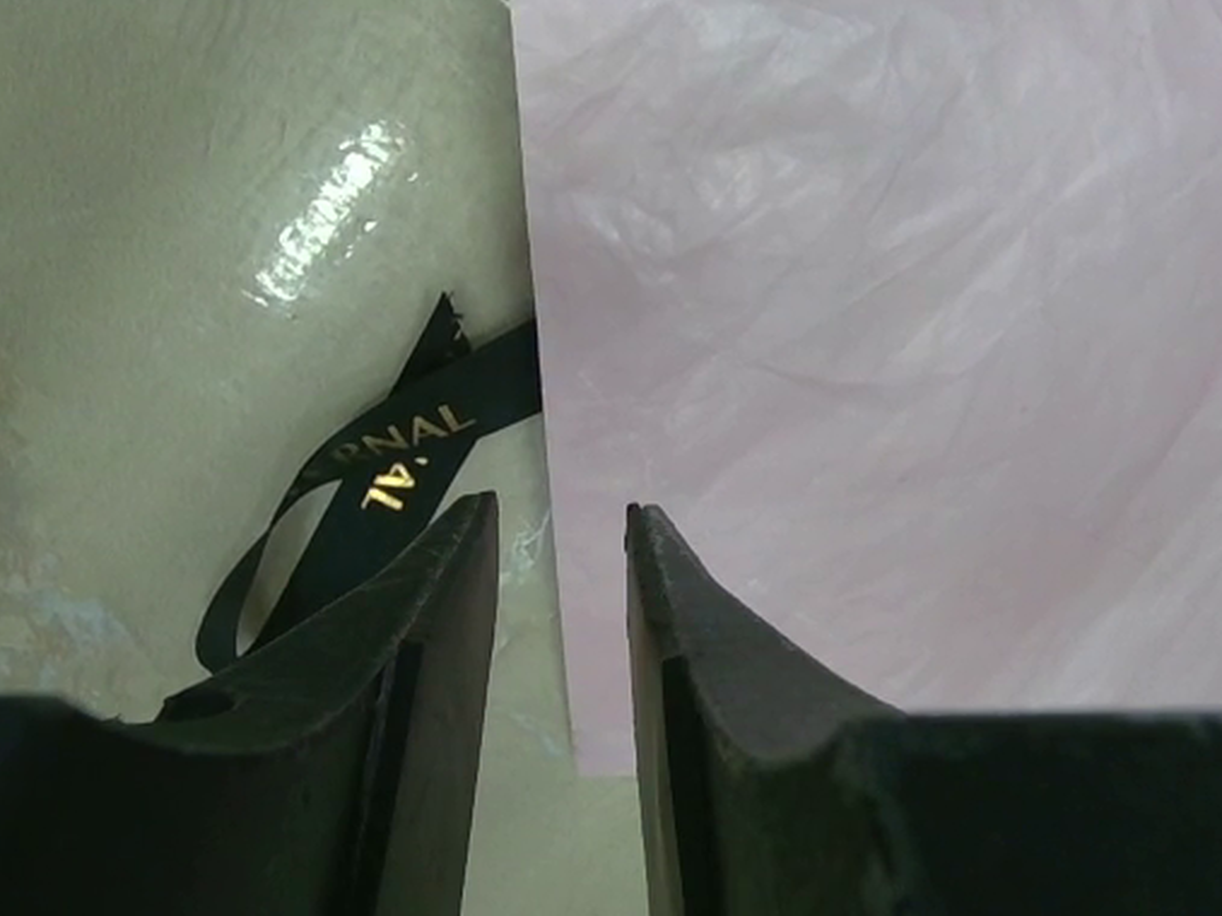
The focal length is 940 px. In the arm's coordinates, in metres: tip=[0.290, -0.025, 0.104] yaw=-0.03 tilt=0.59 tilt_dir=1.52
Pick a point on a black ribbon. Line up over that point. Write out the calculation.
Black ribbon: pixel (396, 459)
Where the gripper would land: (567, 385)
Error right in the picture ≈ -0.044 m
Error up in the picture ≈ -0.022 m
Picture right, in the arm's axes = (cos(yaw), sin(yaw)) = (cos(-0.03), sin(-0.03)) = (1.000, -0.030)
Picture up, in the arm's axes = (-sin(yaw), cos(yaw)) = (0.030, 1.000)
Move = error right × picture right + error up × picture up = -0.044 × (1.000, -0.030) + (-0.022) × (0.030, 1.000) = (-0.045, -0.021) m
Target = tip + move = (0.290, -0.025) + (-0.045, -0.021) = (0.245, -0.046) m
Distance to move = √((-0.045)² + (-0.021)²) = 0.050 m
Lined up before moving (within 0.02 m)? 0.050 ≥ 0.02, so no
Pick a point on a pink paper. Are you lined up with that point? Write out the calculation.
Pink paper: pixel (948, 97)
Where the gripper would land: (567, 385)
Error right in the picture ≈ 0.086 m
Error up in the picture ≈ 0.068 m
Picture right, in the arm's axes = (cos(yaw), sin(yaw)) = (cos(-0.03), sin(-0.03)) = (1.000, -0.030)
Picture up, in the arm's axes = (-sin(yaw), cos(yaw)) = (0.030, 1.000)
Move = error right × picture right + error up × picture up = 0.086 × (1.000, -0.030) + 0.068 × (0.030, 1.000) = (0.088, 0.065) m
Target = tip + move = (0.290, -0.025) + (0.088, 0.065) = (0.378, 0.040) m
Distance to move = √(0.088² + 0.065²) = 0.109 m
Lined up (within 0.02 m)? 0.109 ≥ 0.02, so no
